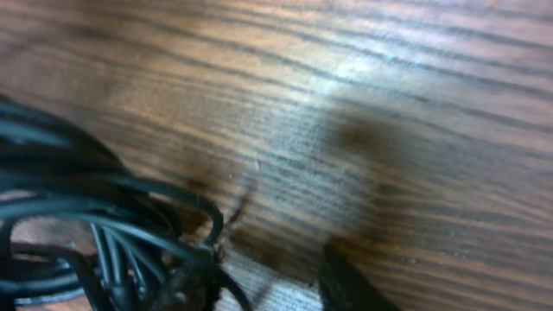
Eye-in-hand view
Input: what is distance of the spot at pixel <270, 253> to the camera
Reply in plain English.
Output: The camera sees the spot at pixel <270, 253> at a depth of 10.6 cm.
Input: distance camera the spot at pixel <249, 78>
Reply in plain English.
Output: From the lens, the spot at pixel <249, 78> is about 10.4 cm away.
Input: Tell me the distance from the camera to the spot at pixel <77, 229>. Reply in plain English.
Output: The depth of the spot at pixel <77, 229> is 13.1 cm.
Input: Say the depth of the spot at pixel <238, 107>. Reply in plain English.
Output: From where the picture was taken, the spot at pixel <238, 107> is about 10.5 cm away.
Input: Tell me the distance from the viewpoint to the spot at pixel <285, 123>. Reply in plain English.
Output: The camera is separated from the spot at pixel <285, 123> by 10.1 cm.
Input: What's the depth of the spot at pixel <366, 199> in this frame? Reply in plain English.
Output: From the viewpoint of this photo, the spot at pixel <366, 199> is 9.5 cm away.
Input: Is distance camera to the spot at pixel <474, 38> smaller than 4 cm?
Output: no
